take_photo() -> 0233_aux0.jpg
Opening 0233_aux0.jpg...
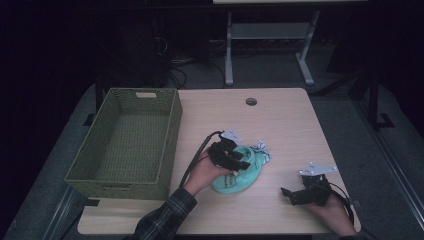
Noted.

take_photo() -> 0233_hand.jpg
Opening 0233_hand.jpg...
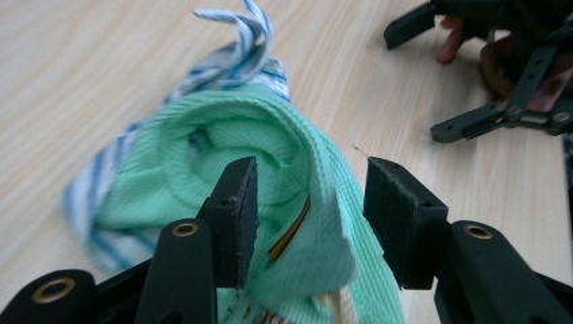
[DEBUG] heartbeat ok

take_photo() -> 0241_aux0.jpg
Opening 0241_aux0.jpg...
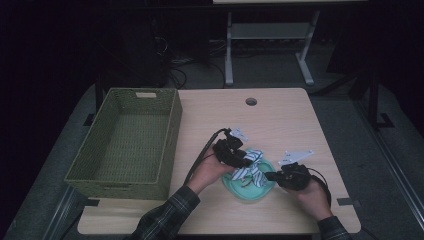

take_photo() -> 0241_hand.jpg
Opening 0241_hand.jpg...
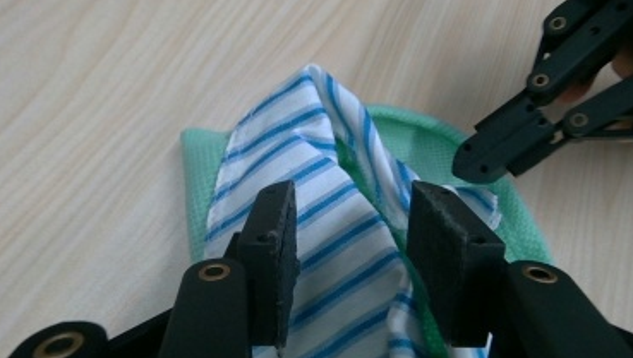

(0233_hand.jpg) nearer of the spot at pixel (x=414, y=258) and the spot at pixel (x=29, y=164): spot at pixel (x=414, y=258)
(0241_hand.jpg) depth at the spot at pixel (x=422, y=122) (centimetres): 19
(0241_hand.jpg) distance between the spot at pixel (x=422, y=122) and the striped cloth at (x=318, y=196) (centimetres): 10
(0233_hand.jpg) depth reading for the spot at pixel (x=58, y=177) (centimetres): 15
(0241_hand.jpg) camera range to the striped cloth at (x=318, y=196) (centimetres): 12
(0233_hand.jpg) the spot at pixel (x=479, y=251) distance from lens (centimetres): 6
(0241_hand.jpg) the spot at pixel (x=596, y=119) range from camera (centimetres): 13
